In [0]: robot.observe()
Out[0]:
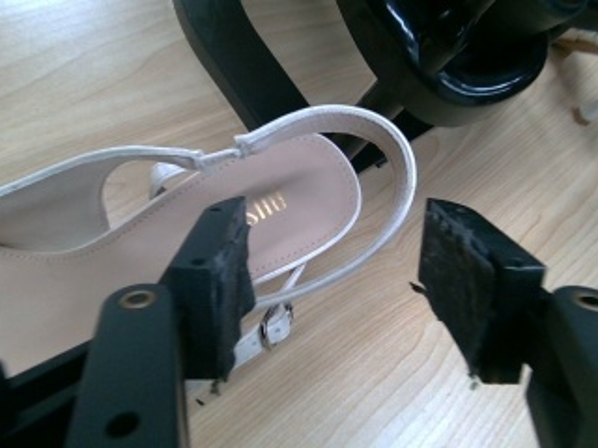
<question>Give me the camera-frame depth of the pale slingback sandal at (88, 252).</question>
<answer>roughly 171 millimeters</answer>
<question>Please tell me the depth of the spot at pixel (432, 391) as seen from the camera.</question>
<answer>roughly 223 millimeters</answer>
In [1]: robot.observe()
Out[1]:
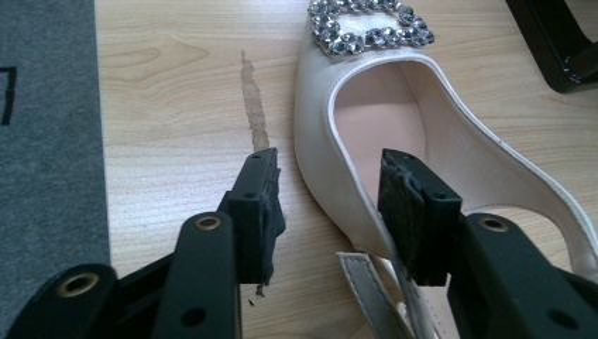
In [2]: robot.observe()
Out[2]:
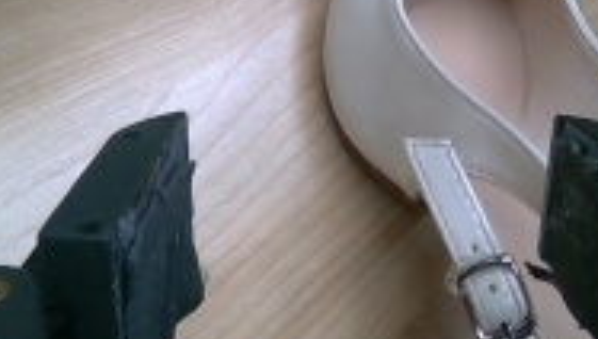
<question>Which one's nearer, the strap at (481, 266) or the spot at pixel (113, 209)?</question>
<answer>the spot at pixel (113, 209)</answer>
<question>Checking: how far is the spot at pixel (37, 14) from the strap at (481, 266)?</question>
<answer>roughly 138 millimeters</answer>
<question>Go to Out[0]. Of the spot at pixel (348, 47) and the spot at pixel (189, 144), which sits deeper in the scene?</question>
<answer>the spot at pixel (348, 47)</answer>
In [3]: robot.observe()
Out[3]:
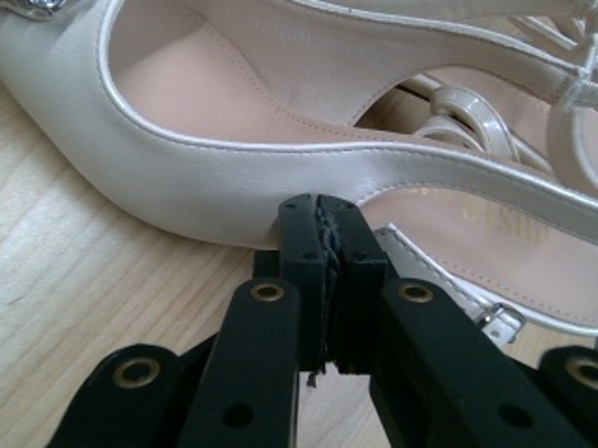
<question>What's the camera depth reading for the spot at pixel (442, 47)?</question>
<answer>roughly 136 millimeters</answer>
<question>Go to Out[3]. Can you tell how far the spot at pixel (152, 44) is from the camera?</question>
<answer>roughly 134 millimeters</answer>
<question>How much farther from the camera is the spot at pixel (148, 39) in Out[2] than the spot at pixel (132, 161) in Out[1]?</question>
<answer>58 millimeters</answer>
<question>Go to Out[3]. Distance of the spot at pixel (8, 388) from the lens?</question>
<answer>roughly 98 millimeters</answer>
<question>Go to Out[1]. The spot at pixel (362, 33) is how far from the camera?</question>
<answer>roughly 142 millimeters</answer>
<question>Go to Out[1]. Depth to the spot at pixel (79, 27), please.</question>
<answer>roughly 815 millimeters</answer>
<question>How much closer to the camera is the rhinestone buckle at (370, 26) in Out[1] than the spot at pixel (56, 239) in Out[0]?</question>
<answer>23 millimeters</answer>
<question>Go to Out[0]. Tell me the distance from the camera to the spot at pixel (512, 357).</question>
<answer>roughly 79 millimeters</answer>
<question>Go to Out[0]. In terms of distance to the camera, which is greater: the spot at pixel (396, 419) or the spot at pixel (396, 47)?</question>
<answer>the spot at pixel (396, 419)</answer>
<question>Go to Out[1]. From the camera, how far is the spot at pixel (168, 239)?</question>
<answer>roughly 138 millimeters</answer>
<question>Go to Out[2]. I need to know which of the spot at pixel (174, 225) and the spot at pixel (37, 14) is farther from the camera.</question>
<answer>the spot at pixel (37, 14)</answer>
